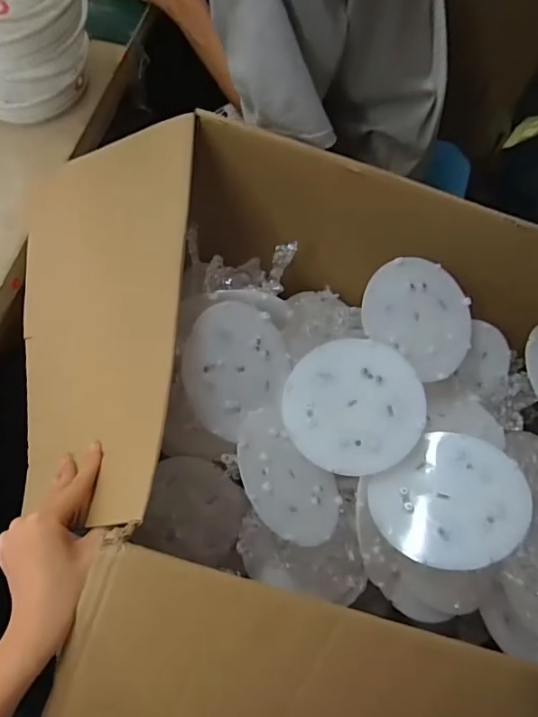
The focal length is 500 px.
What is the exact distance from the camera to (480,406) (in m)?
0.59

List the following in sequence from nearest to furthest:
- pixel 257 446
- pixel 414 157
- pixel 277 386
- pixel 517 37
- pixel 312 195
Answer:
pixel 257 446, pixel 277 386, pixel 312 195, pixel 414 157, pixel 517 37

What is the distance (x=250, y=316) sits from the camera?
49.5 centimetres

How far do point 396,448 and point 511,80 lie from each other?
2.879ft

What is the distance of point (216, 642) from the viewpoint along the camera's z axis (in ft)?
1.09

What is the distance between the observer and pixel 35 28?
0.49m

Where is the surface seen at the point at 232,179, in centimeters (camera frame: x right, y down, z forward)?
(-4.3, -18.8, 55.6)

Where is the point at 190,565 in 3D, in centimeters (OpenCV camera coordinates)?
(-5.2, 13.4, 30.9)

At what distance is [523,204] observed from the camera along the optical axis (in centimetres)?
173.8

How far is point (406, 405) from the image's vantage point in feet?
1.61

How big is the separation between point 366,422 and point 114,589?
11.06 inches

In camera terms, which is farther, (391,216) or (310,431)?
(391,216)

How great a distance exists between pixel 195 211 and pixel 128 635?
0.43 meters

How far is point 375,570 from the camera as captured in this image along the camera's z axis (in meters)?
0.48

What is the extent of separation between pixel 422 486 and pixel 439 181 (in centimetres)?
56.1

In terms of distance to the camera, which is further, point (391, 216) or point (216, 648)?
point (391, 216)

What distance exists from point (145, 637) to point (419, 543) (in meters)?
0.25

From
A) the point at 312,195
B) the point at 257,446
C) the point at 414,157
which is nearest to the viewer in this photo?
the point at 257,446

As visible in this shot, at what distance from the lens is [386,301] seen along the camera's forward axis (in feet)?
1.80

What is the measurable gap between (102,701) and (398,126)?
67.1cm

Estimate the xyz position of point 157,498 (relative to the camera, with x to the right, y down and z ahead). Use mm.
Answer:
(-115, 144, 493)

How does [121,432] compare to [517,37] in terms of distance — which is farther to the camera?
[517,37]

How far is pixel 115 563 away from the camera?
299 mm
